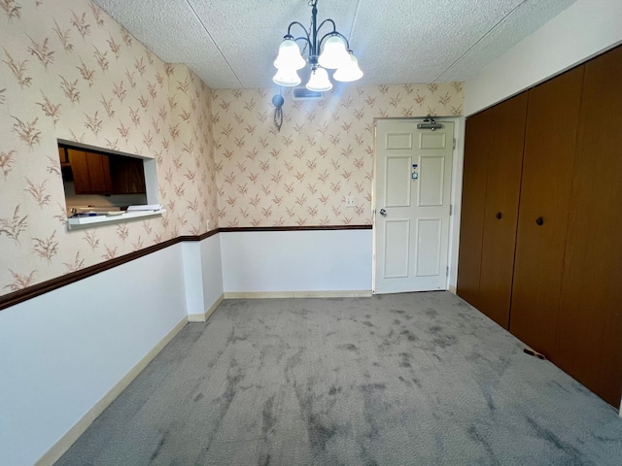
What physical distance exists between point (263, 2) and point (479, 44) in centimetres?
175

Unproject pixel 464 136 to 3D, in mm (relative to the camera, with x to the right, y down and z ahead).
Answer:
(1725, -1090, 3064)

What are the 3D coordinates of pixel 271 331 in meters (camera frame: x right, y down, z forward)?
(-0.36, 0.91, 2.50)

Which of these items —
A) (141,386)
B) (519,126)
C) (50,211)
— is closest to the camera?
(50,211)

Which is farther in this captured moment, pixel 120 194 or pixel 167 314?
pixel 120 194

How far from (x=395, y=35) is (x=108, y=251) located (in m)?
2.52

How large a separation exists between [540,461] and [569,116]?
6.71 feet

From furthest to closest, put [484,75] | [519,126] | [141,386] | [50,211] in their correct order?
[484,75] → [519,126] → [141,386] → [50,211]

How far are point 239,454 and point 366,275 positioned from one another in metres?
2.33

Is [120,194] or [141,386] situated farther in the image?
[120,194]

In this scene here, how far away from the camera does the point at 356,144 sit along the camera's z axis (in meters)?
3.11

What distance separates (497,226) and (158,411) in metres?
3.02

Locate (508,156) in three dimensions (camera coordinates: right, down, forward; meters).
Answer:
(1.74, -0.67, 2.39)

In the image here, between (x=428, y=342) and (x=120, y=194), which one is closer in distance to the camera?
(x=428, y=342)

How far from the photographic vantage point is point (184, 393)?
68.1 inches

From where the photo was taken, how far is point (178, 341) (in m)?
2.37

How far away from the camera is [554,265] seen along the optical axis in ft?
6.38

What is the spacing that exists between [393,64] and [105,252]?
9.15ft

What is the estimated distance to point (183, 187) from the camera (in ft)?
8.43

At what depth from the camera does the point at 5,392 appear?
1102 mm

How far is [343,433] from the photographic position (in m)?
1.42

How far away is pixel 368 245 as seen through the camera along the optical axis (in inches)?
129

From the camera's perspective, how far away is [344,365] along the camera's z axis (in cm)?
200
